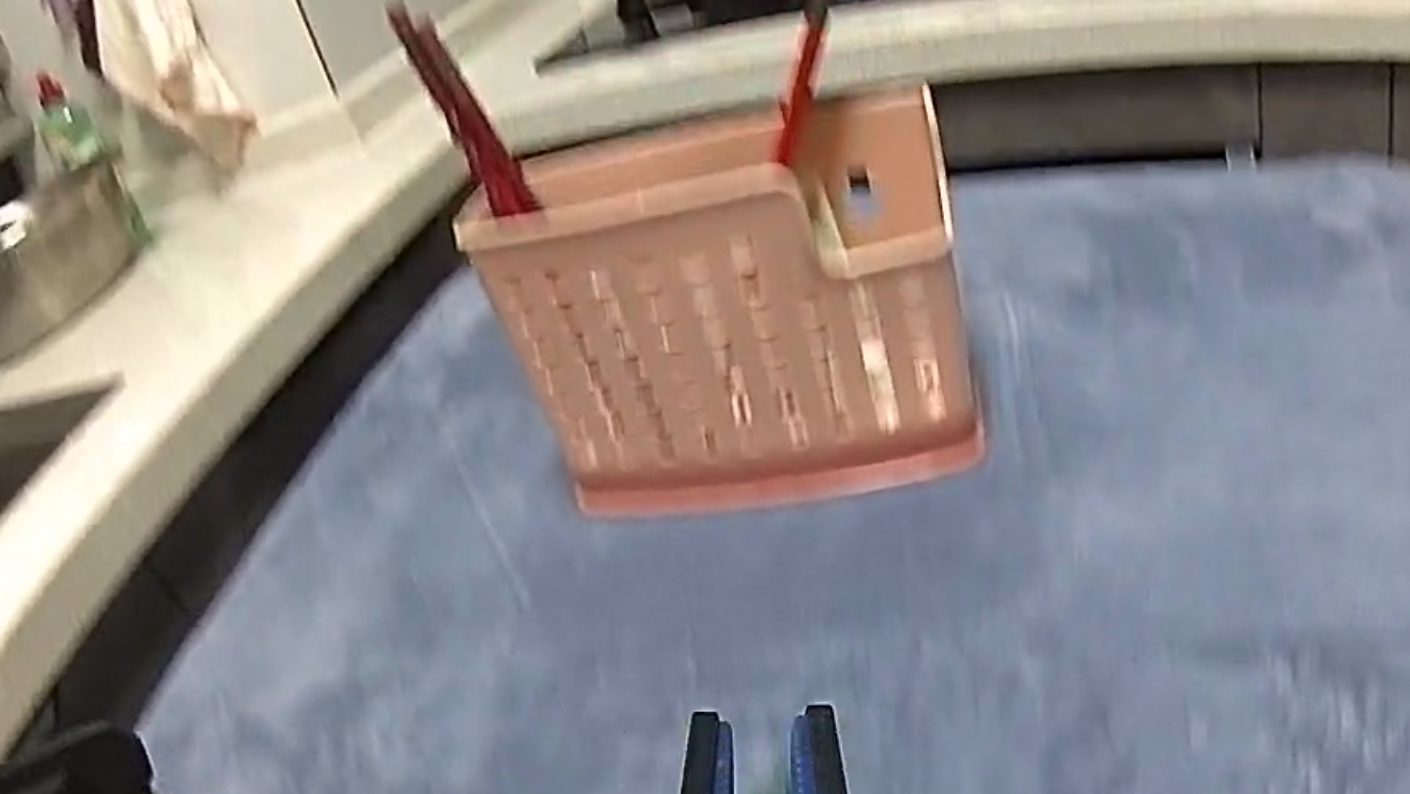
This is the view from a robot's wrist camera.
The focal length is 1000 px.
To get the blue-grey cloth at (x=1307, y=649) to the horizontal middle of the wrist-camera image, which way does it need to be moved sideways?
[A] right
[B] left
B
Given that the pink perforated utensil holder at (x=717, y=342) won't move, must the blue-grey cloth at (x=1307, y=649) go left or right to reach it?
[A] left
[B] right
A
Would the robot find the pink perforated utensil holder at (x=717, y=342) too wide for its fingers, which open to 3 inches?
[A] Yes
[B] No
A
